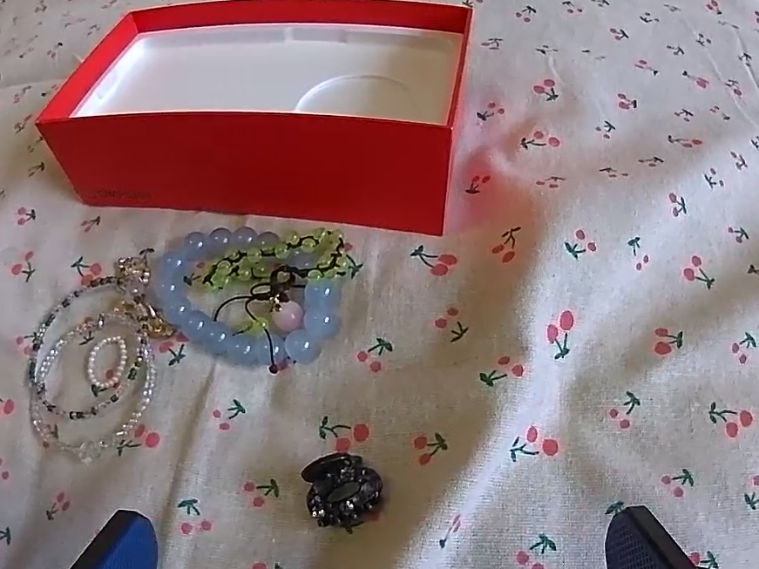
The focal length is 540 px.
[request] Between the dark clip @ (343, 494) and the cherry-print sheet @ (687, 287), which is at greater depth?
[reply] cherry-print sheet
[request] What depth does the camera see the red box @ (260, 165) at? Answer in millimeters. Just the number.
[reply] 190
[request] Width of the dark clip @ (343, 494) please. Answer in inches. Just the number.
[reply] 0.9
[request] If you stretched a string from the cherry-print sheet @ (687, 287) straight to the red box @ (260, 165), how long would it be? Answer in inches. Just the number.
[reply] 7.0
